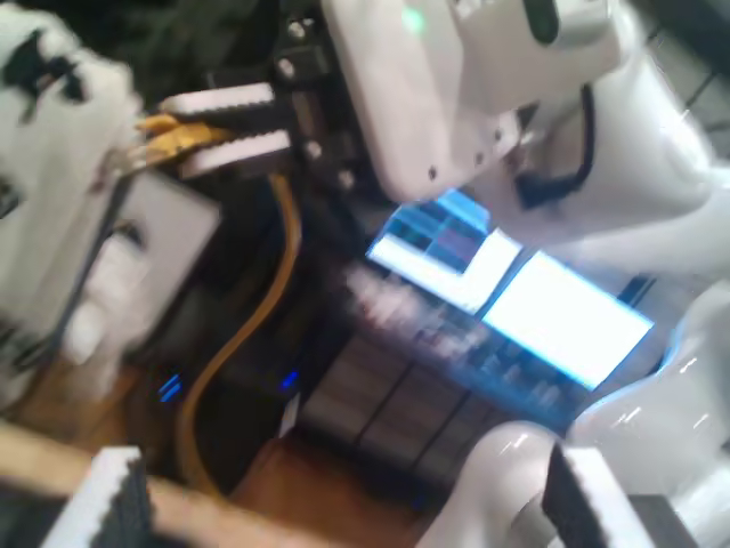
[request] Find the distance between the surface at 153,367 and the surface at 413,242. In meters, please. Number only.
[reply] 0.85
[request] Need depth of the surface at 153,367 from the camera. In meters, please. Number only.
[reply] 2.04
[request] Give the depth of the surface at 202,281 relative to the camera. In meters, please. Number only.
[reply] 2.19
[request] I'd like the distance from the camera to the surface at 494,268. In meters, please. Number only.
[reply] 1.95
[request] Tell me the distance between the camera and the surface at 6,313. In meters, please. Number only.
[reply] 1.07
